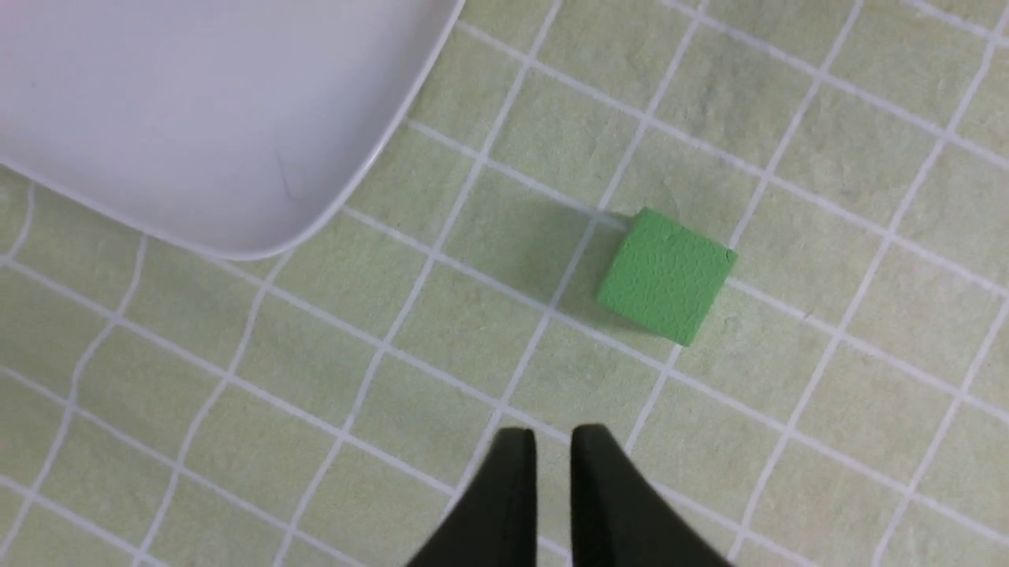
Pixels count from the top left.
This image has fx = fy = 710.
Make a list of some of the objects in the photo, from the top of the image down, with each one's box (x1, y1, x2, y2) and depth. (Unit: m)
1. white plastic tray: [0, 0, 464, 259], 0.270 m
2. green cube: [597, 208, 737, 346], 0.232 m

